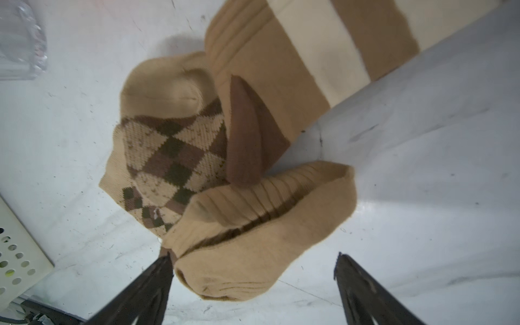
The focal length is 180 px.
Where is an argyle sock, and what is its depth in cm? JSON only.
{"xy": [168, 152], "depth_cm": 10.9}
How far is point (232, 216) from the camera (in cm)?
9.3
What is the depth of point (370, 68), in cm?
9.2
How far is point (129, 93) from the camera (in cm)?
11.3
